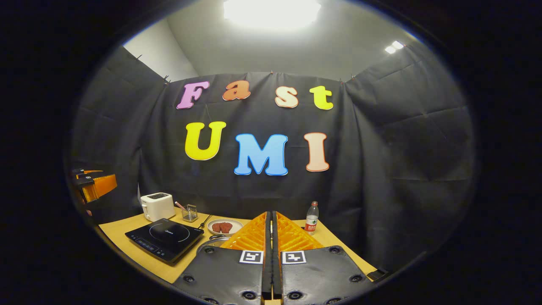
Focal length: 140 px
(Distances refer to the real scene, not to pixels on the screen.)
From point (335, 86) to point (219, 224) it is 1582 mm.
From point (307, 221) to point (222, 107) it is 1072 mm.
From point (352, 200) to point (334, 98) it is 993 mm.
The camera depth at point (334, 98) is 1042 mm.
